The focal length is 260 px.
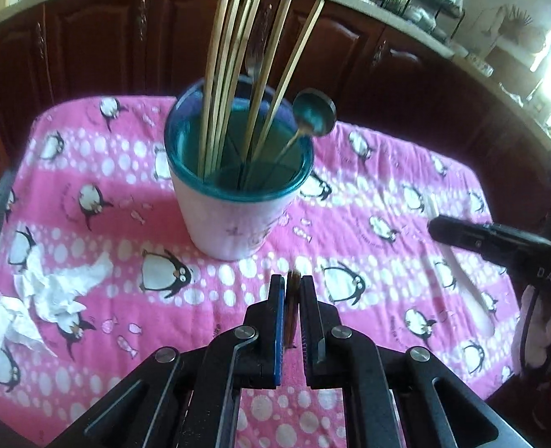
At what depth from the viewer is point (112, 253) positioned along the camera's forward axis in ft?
0.73

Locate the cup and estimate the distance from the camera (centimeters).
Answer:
(231, 222), 18.5 centimeters

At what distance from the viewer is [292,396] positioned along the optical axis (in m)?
0.19

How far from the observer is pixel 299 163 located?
0.20 m

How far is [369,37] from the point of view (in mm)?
697

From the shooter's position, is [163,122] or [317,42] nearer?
[163,122]

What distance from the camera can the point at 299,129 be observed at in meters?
0.19

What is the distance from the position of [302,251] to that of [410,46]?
99.2 cm

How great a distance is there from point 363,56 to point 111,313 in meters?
1.03

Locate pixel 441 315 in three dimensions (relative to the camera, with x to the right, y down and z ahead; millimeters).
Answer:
(217, 121, 269)

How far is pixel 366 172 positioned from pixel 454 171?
0.23 meters

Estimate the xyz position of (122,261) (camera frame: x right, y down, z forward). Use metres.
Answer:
(-0.154, 0.038, 0.221)

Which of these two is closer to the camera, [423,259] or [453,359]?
[453,359]

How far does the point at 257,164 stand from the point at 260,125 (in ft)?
0.12

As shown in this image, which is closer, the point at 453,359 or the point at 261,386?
the point at 261,386

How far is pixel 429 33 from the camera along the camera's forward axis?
917mm

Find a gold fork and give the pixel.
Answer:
(292, 309)

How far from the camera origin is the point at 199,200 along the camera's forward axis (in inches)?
6.67

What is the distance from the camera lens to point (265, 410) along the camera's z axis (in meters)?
0.18
